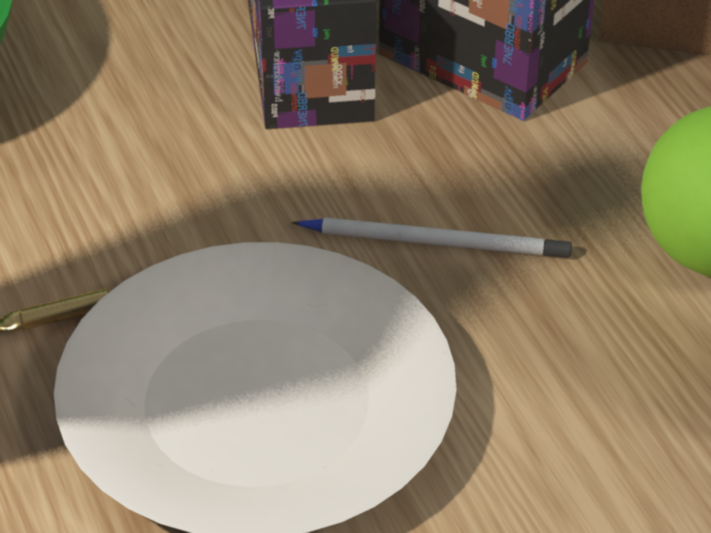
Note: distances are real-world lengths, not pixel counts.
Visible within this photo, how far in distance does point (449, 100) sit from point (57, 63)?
0.214 metres

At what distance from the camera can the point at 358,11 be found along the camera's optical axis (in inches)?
36.27

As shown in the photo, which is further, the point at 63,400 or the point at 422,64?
the point at 422,64

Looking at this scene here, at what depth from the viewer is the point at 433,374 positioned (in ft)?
2.693

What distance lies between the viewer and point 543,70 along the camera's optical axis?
37.97 inches

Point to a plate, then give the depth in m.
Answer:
(255, 389), 0.830 m

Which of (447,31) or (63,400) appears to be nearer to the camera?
(63,400)

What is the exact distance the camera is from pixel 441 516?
784 millimetres

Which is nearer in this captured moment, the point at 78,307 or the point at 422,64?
the point at 78,307

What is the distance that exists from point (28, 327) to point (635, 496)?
286mm

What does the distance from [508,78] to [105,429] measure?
297 mm

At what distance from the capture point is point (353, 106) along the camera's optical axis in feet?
3.159

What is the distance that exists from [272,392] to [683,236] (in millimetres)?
201

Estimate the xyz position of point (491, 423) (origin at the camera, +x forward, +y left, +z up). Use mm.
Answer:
(821, -60, -70)

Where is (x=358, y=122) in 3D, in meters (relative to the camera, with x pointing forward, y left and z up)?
(0.971, -0.002, 0.075)

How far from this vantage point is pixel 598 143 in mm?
960

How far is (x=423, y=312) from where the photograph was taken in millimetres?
846

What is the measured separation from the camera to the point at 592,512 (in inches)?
30.92
